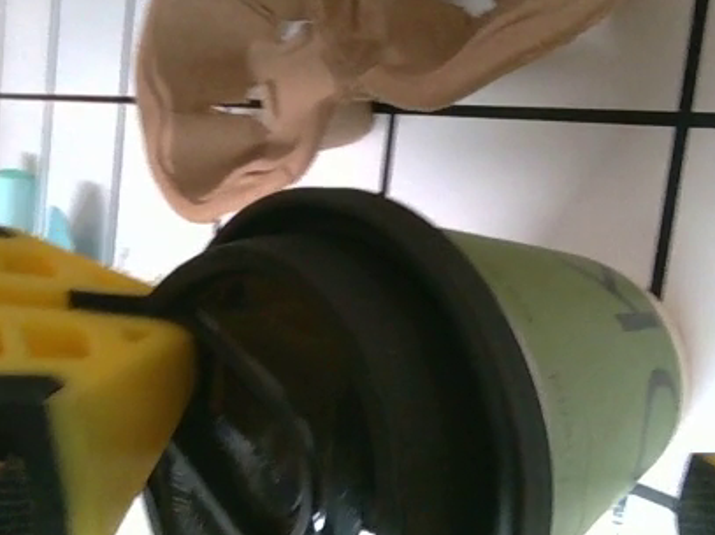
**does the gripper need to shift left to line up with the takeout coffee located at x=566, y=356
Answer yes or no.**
No

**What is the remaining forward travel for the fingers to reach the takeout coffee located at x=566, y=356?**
Approx. 2.9 cm

